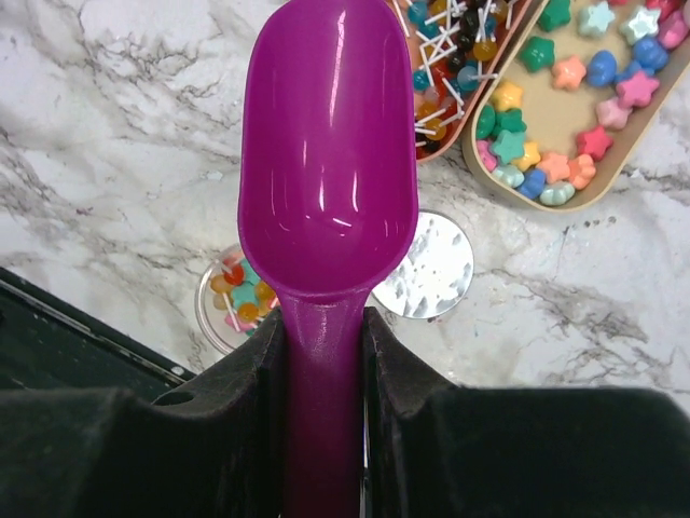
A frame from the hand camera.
Operator: Give me the depth of the purple scoop at pixel [329, 162]. (in inches)
Robot: Around 6.0 inches.
Operator: In this image, is the surface at [343, 404] over 7 inches away from the camera?
Robot: No
Operator: Depth to the surface at [129, 131], please. (in inches)
Robot: Maybe 12.9 inches.
Operator: Checking: how far is the surface at [528, 295] from my camera right now? (in inches)
Robot: I'd say 13.0 inches.
Operator: distance from the surface at [167, 165] to the purple scoop at pixel [329, 162]? (in inches)
Robot: Approximately 8.9 inches.
